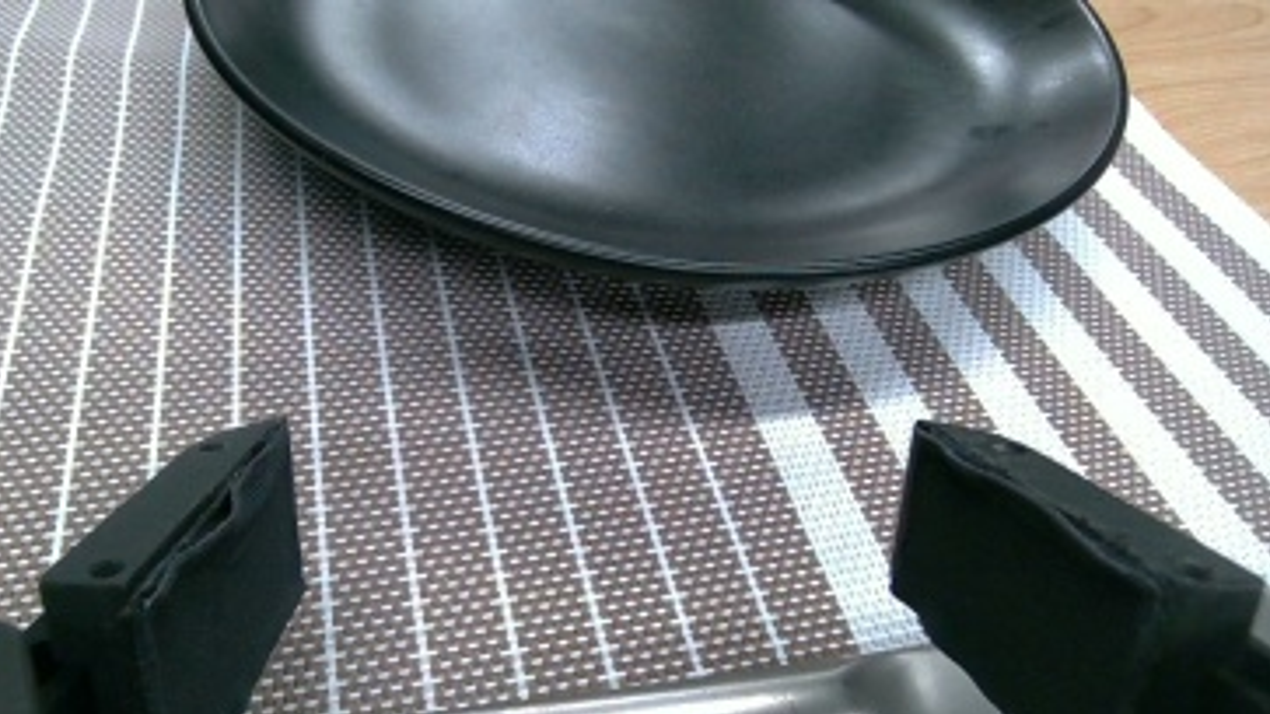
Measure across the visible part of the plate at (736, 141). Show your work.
True size ≈ 15.6 cm
Opposite edges: (292, 143), (1117, 143)
Size in pixels = 1117 - 292 = 825 px
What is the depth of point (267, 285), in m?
0.145
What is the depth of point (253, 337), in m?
0.137
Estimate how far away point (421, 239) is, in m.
0.155
